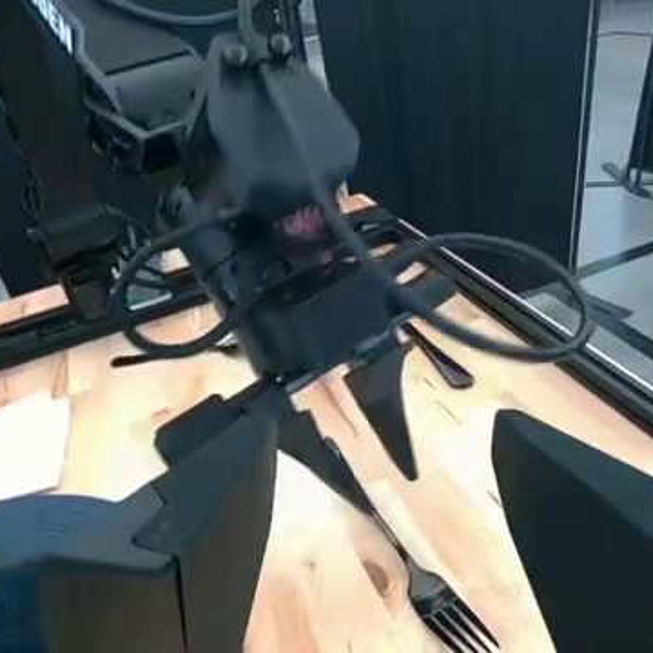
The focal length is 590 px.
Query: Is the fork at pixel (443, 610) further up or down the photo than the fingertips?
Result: The fork at pixel (443, 610) is further down in the photo.
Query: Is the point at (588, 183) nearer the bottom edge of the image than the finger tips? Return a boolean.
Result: False.
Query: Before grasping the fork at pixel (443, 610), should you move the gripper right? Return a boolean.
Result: True
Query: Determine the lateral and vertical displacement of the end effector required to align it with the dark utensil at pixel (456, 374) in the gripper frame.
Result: The gripper should go 0.100 meters to the right and 0.159 meters down.
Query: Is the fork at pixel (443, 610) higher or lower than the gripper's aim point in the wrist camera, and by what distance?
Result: Go 0.214 meters down.
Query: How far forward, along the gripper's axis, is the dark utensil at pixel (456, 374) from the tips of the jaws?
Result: Something like 0.367 meters.
